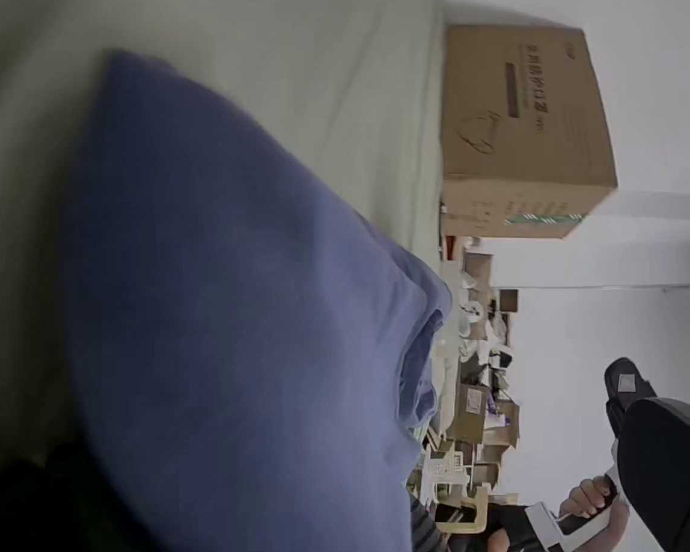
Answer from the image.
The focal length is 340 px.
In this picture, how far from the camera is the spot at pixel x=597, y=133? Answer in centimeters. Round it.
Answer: 69
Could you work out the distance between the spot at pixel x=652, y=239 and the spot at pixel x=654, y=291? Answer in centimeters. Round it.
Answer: 71
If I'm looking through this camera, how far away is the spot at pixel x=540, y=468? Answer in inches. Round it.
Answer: 103
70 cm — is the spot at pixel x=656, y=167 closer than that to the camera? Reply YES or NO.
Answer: NO
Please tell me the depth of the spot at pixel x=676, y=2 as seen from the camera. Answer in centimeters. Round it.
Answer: 43
